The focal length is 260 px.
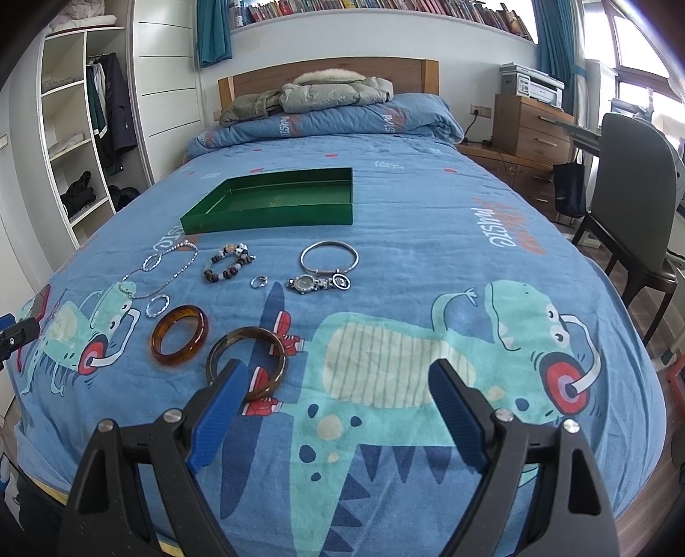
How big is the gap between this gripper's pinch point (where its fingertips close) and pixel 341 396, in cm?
7.9

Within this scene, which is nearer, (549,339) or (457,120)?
(549,339)

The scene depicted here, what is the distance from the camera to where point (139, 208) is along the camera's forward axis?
630mm

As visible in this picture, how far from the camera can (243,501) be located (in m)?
0.13

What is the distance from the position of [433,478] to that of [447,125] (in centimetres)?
148.2

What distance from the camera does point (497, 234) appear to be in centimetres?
35.6

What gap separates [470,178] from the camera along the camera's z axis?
606mm

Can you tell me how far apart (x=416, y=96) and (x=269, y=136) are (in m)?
0.88

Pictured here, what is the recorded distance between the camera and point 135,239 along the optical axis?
44.1 centimetres

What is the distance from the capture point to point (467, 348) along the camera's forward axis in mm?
212

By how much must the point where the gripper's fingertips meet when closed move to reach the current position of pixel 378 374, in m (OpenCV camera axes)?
(0.031, 0.033, 0.075)

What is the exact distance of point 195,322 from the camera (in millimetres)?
257

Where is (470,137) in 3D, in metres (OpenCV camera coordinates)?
(0.969, -1.107, 1.527)

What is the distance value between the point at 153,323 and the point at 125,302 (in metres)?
0.09

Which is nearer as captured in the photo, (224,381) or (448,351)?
(224,381)

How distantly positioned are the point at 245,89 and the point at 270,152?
108.1 cm

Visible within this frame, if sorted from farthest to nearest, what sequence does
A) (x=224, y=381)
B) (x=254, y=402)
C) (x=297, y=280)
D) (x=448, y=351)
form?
(x=297, y=280)
(x=448, y=351)
(x=254, y=402)
(x=224, y=381)

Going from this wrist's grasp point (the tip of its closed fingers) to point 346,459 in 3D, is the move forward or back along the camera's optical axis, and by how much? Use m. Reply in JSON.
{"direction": "forward", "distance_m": 0.027}

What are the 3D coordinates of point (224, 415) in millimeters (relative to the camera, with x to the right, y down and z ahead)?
(-42, 46, 82)

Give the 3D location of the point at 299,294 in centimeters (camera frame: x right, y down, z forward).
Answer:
(-4.3, 0.7, 27.8)

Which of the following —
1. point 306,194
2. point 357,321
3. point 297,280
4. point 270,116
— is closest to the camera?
point 357,321

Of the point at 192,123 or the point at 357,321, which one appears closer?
the point at 357,321

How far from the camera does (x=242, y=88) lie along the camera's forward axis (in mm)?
1406

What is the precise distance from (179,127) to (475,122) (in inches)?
84.04

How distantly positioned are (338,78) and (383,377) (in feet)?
5.13

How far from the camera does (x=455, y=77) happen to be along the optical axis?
124.7 cm

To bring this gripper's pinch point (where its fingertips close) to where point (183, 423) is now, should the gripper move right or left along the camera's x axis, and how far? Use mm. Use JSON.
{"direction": "left", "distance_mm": 49}
